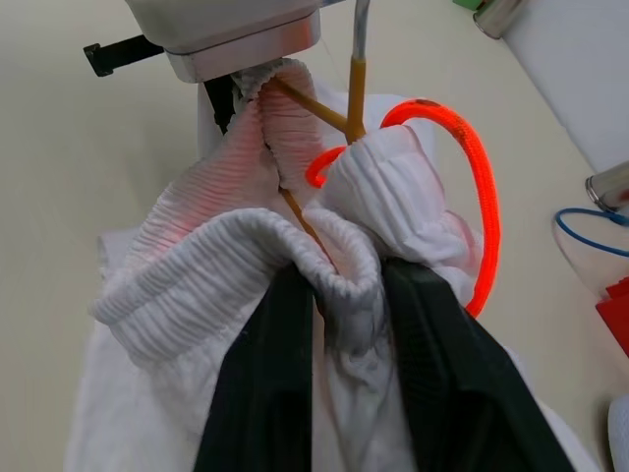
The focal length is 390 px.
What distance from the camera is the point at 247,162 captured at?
16.1 centimetres

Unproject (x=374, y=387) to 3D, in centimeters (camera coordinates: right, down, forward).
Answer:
(1.3, 3.1, 7.9)

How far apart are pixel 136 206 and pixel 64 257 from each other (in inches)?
1.94

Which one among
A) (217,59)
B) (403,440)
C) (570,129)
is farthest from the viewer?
(570,129)

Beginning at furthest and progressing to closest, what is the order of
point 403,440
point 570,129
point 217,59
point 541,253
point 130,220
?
point 570,129 > point 541,253 > point 130,220 > point 217,59 > point 403,440

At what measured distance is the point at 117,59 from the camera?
0.180 meters

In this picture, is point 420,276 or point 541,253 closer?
point 420,276

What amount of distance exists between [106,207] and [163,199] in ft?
0.379

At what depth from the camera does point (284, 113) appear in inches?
6.34

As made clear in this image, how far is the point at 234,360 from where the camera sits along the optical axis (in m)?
0.065

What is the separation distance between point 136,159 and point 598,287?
480mm

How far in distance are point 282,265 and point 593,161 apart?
0.635 meters

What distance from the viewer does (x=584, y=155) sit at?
0.565 meters

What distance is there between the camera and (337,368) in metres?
0.082

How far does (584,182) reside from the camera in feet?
1.737

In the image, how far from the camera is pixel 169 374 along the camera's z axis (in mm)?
104

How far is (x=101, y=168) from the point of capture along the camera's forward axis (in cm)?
24.1

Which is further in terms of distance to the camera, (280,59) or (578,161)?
(578,161)

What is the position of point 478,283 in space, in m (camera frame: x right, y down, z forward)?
(0.044, 0.012, 0.101)

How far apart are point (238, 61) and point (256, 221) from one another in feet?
0.252

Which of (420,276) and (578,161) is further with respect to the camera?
(578,161)

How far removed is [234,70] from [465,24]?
606 mm

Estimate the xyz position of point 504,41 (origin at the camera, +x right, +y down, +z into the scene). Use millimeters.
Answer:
(323, -324, 635)
